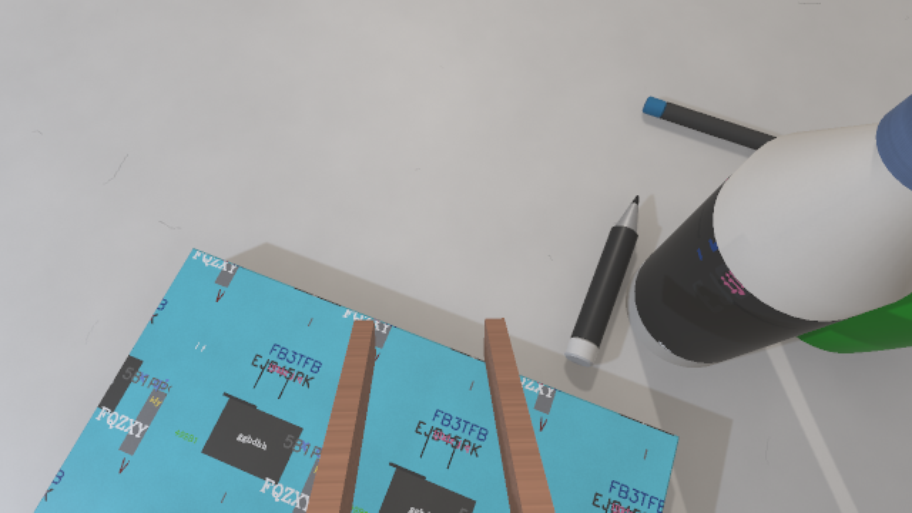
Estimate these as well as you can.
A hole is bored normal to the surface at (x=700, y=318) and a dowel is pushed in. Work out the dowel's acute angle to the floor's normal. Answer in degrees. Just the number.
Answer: 90
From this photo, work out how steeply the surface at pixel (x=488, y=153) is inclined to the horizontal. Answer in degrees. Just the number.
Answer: 0
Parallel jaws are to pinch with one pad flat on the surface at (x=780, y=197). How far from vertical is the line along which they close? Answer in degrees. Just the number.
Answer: 61
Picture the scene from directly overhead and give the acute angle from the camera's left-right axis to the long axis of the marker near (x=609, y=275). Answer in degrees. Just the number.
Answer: 66
